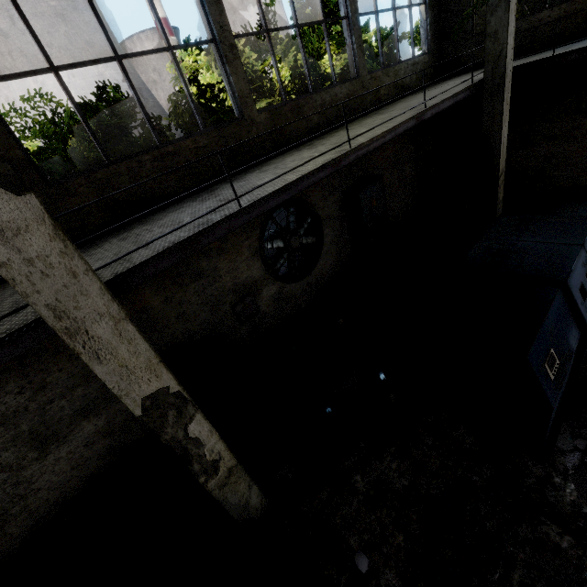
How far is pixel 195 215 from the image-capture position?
4062mm

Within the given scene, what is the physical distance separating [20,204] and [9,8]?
78.6 meters

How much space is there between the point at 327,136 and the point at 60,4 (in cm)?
7493

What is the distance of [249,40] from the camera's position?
1212 cm

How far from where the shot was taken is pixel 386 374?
5871 millimetres

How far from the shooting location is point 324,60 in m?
12.3

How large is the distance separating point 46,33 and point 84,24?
6.86 metres

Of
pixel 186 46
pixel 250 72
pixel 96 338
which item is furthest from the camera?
pixel 250 72

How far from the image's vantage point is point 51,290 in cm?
218

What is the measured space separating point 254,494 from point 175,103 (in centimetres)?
1434

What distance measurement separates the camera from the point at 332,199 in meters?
8.27

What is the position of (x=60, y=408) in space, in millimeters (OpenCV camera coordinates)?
(-3936, 1949, 4969)

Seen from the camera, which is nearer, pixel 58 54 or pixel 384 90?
pixel 384 90

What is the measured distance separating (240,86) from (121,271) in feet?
16.1

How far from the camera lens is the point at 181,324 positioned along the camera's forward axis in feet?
19.9

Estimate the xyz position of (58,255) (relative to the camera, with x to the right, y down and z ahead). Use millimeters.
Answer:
(-1730, -280, 2158)

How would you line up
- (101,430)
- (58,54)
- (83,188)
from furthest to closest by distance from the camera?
(58,54), (101,430), (83,188)

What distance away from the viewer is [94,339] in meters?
2.43

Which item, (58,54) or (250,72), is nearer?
(250,72)

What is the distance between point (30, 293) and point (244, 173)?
475 centimetres

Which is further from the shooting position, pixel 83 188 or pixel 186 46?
pixel 186 46

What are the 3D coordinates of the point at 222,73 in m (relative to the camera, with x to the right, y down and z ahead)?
(-1.40, -4.34, 5.80)

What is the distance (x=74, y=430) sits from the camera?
5.18 m
